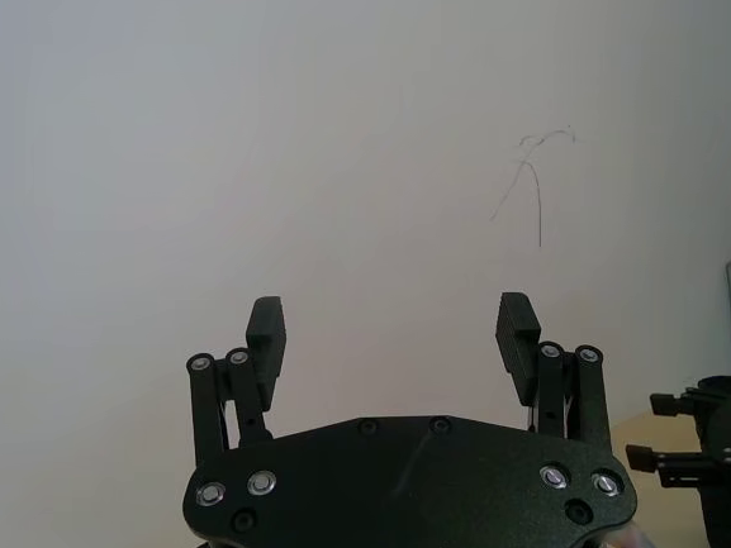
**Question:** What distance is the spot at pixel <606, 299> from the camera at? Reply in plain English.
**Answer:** The picture puts the spot at pixel <606, 299> at a depth of 68.3 cm.

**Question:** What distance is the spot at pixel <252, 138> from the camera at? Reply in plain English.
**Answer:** The picture puts the spot at pixel <252, 138> at a depth of 47.1 cm.

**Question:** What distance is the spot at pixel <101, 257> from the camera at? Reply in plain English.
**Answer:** The picture puts the spot at pixel <101, 257> at a depth of 41.5 cm.

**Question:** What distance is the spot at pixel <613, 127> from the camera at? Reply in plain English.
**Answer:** The picture puts the spot at pixel <613, 127> at a depth of 69.5 cm.

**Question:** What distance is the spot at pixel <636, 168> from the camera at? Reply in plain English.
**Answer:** The picture puts the spot at pixel <636, 168> at a depth of 71.5 cm.

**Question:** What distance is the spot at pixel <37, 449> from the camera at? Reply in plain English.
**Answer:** The picture puts the spot at pixel <37, 449> at a depth of 39.4 cm.

